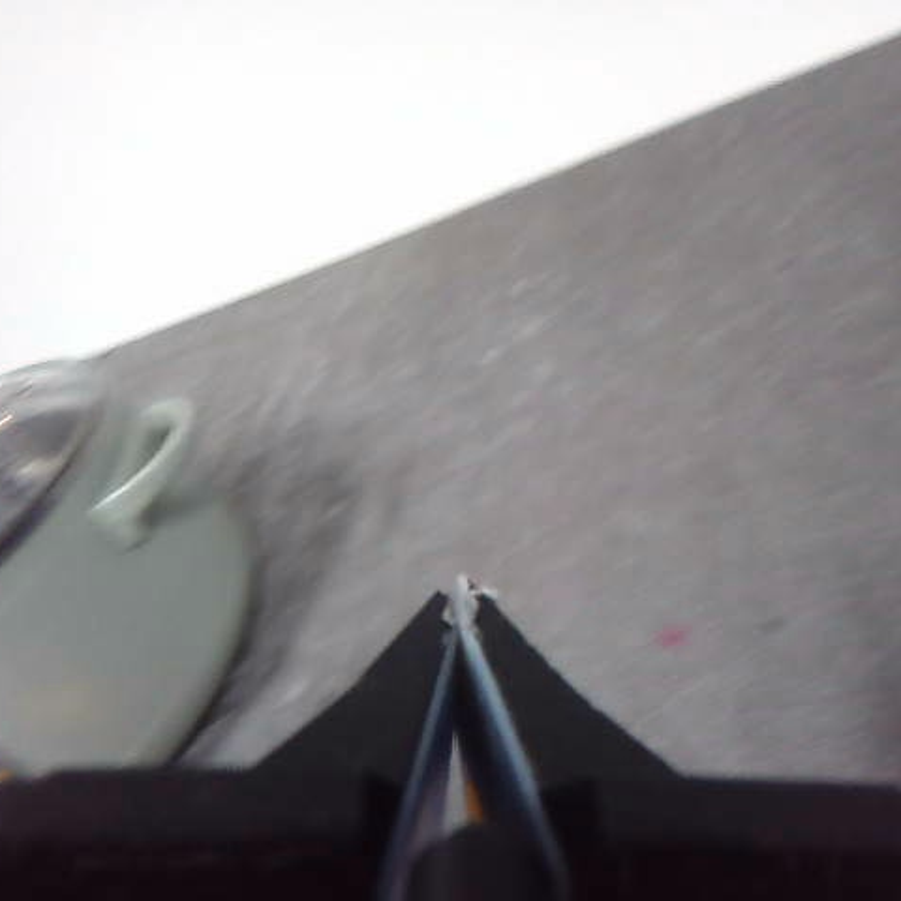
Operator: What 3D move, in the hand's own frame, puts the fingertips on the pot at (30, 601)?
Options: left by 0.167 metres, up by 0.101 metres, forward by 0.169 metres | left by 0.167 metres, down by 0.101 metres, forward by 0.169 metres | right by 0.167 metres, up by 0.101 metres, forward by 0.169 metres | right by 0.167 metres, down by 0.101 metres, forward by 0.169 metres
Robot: left by 0.167 metres, down by 0.101 metres, forward by 0.169 metres
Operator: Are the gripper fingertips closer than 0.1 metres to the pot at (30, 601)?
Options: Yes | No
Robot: No
